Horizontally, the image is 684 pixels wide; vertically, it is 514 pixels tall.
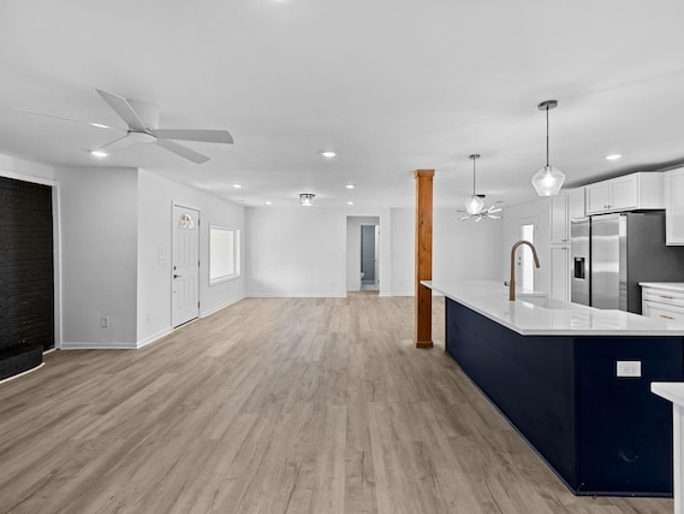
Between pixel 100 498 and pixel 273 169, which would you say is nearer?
pixel 100 498

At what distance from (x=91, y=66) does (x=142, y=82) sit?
27cm

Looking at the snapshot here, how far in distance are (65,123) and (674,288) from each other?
6.07m

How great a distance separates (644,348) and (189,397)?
341 cm

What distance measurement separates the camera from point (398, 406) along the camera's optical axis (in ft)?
10.5

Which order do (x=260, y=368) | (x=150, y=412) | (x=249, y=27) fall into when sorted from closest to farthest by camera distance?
(x=249, y=27) → (x=150, y=412) → (x=260, y=368)

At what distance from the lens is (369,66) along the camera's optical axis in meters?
2.24

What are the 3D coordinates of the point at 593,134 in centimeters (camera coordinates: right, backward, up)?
(229, -343, 112)

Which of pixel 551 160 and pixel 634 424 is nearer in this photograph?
pixel 634 424

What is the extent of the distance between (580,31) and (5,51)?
2957mm

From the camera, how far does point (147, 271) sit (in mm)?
5404

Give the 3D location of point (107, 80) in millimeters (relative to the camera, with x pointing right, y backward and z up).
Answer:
(-1440, -2439, 1089)

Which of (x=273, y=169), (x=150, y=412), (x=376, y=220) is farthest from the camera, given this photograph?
(x=376, y=220)

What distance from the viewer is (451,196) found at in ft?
25.9

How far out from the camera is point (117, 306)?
17.0ft

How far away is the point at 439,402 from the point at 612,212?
3604 mm

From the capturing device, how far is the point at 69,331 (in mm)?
5230

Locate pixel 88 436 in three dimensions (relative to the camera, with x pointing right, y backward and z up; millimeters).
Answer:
(-1785, -2798, -1264)

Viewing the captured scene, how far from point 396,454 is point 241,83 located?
2568 mm

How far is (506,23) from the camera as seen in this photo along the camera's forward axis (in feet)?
5.86

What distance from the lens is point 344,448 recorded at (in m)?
2.56

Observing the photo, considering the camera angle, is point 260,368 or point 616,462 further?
point 260,368

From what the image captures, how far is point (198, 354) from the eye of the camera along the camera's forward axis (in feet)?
16.0
